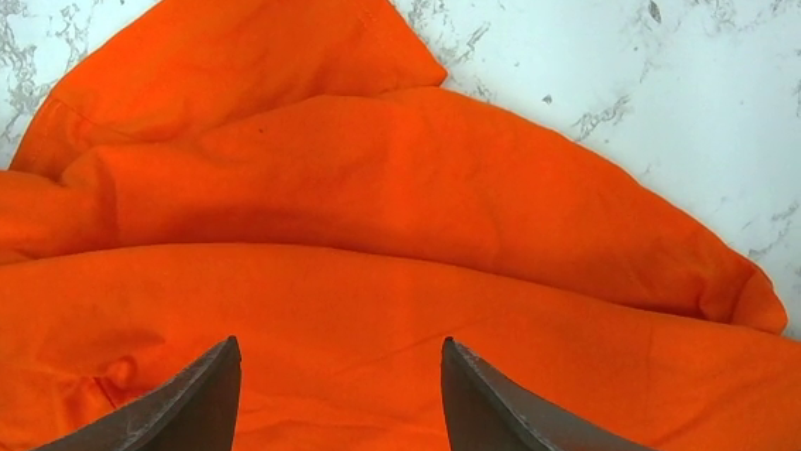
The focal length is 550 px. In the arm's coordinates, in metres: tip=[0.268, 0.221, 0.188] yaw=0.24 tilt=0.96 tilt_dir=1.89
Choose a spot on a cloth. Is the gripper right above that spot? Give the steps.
Cloth: at (256, 170)
Where the gripper would land: (373, 341)
Offset right in the image ≈ -0.065 m
Offset up in the image ≈ 0.097 m
Image right, in the arm's axes = (cos(yaw), sin(yaw)) = (cos(0.24), sin(0.24)) = (0.971, 0.238)
Image up, in the arm's axes = (-sin(yaw), cos(yaw)) = (-0.238, 0.971)
Move = offset right × image right + offset up × image up = -0.065 × (0.971, 0.238) + 0.097 × (-0.238, 0.971) = (-0.086, 0.079) m
Target = tip + move = (0.268, 0.221) + (-0.086, 0.079) = (0.182, 0.300) m
Distance to move = √((-0.086)² + 0.079²) = 0.117 m
Lined up (within 0.02 m)? 0.117 ≥ 0.02, so no
